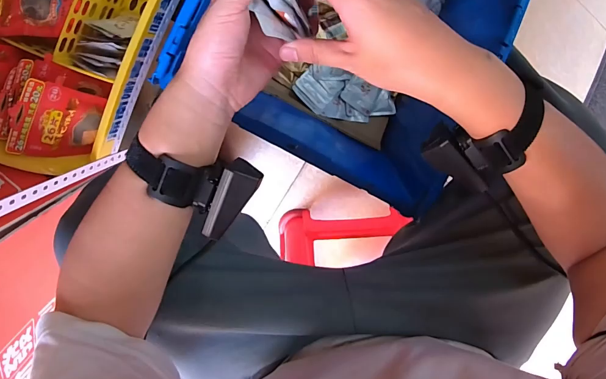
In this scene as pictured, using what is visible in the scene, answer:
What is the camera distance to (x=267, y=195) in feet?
2.902

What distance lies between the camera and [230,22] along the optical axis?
0.252 m

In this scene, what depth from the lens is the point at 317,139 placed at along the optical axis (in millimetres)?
697

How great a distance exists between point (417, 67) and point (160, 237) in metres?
0.238

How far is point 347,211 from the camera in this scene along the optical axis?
2.888 ft

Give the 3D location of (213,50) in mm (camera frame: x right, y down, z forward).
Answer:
(-67, -101, 257)

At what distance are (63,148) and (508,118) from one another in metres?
0.615

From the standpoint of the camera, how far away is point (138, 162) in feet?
0.906

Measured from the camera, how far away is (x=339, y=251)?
925mm

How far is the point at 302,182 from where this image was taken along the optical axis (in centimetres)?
86.3

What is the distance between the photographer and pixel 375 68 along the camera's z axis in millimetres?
258

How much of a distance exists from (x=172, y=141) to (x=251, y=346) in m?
0.252

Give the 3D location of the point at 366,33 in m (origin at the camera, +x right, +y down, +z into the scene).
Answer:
(0.045, -0.110, 0.247)

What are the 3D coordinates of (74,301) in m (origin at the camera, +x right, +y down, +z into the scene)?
(-0.191, 0.104, 0.267)

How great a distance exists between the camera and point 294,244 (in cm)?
78.9
